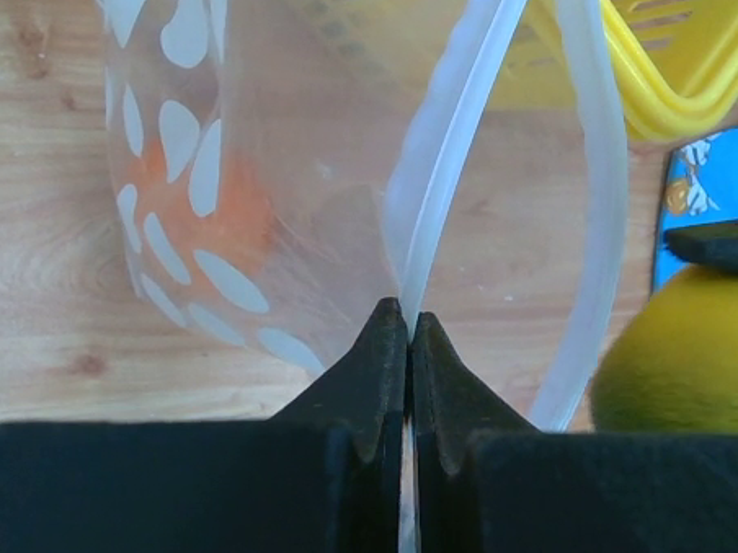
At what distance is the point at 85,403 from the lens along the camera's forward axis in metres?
0.36

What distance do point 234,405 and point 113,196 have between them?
140mm

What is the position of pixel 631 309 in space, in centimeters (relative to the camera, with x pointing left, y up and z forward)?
(-21.5, -2.7, 51.2)

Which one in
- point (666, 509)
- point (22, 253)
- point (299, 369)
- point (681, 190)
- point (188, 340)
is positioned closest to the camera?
point (666, 509)

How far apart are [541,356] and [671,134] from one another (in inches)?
12.00

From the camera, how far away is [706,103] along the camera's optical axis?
0.20m

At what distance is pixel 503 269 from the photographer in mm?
459

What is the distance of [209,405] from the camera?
387 mm

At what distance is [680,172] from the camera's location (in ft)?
1.67

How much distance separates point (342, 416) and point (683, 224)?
512 millimetres

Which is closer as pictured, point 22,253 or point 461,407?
point 461,407

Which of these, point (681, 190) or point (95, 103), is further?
point (681, 190)

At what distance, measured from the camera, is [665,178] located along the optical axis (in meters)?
0.51

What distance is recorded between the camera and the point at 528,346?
0.47 m

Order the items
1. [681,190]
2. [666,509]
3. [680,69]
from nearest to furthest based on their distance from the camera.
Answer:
[666,509]
[680,69]
[681,190]

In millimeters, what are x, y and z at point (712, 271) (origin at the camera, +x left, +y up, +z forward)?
(-60, 1, 106)

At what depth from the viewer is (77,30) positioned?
13.47 inches

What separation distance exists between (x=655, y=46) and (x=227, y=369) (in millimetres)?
287

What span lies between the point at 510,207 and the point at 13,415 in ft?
1.09

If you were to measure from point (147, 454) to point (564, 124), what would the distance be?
479 millimetres

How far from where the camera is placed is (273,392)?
40.2cm

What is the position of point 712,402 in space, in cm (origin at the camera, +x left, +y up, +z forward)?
(-5.2, -1.9, 9.4)

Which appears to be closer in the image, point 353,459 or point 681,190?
point 353,459
